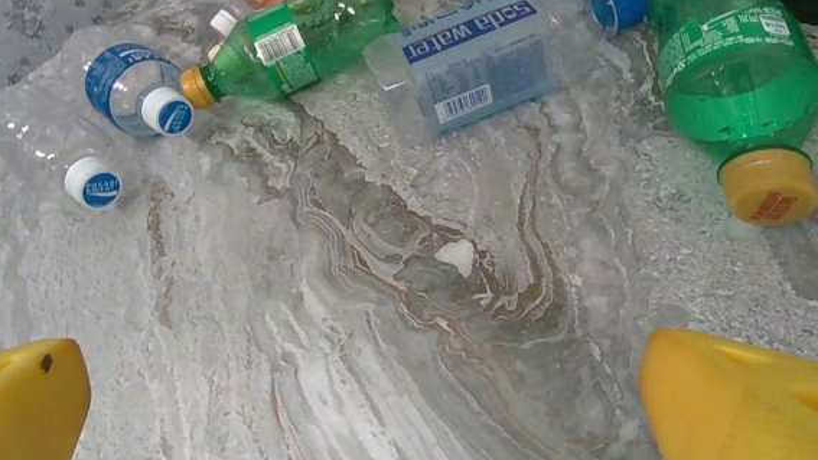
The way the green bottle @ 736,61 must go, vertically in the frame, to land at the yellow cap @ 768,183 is down.
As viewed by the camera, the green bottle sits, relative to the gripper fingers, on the right.
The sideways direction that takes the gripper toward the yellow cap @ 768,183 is right.
